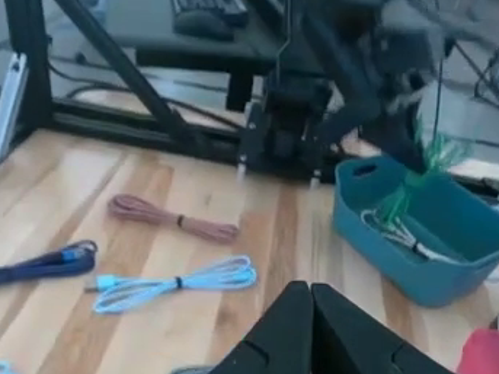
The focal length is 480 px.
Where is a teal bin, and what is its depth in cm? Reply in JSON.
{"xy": [425, 233], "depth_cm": 62.6}
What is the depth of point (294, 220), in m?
0.611
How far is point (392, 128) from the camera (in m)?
0.482
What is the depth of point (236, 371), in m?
0.065
